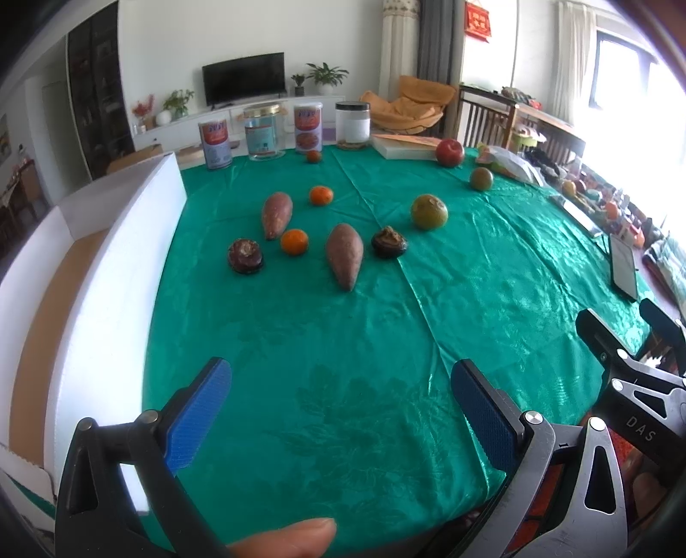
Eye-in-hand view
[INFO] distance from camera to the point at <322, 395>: 19.1 cm.
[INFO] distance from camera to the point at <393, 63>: 199.2 cm.
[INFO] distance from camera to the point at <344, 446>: 16.3 cm.
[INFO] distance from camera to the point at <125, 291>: 18.5 cm.
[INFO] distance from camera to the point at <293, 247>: 29.2 cm.
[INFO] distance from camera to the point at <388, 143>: 54.7 cm.
